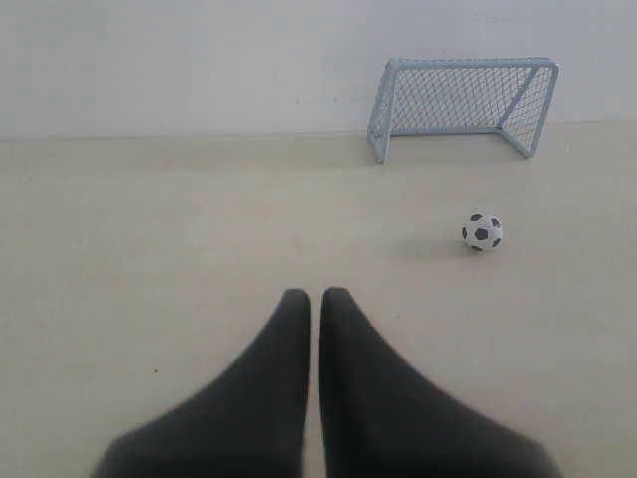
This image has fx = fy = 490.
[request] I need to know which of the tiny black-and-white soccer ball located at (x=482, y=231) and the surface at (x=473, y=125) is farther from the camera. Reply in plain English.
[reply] Between the tiny black-and-white soccer ball located at (x=482, y=231) and the surface at (x=473, y=125), the more distant from the lens is the surface at (x=473, y=125).
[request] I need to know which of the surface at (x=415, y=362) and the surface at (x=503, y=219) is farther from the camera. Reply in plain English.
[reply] Between the surface at (x=415, y=362) and the surface at (x=503, y=219), the more distant from the lens is the surface at (x=503, y=219).
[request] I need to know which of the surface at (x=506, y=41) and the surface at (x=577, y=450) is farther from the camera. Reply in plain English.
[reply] Between the surface at (x=506, y=41) and the surface at (x=577, y=450), the more distant from the lens is the surface at (x=506, y=41).
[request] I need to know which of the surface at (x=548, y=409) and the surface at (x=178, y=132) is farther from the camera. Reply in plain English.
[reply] Between the surface at (x=548, y=409) and the surface at (x=178, y=132), the more distant from the lens is the surface at (x=178, y=132).
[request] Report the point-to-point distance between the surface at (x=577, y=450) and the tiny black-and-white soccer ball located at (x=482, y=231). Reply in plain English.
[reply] In the real scene, the surface at (x=577, y=450) and the tiny black-and-white soccer ball located at (x=482, y=231) are separated by 19.7 centimetres, point to point.
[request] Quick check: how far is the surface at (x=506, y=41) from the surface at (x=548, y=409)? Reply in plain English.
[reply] The Euclidean distance from the surface at (x=506, y=41) to the surface at (x=548, y=409) measures 52.4 centimetres.
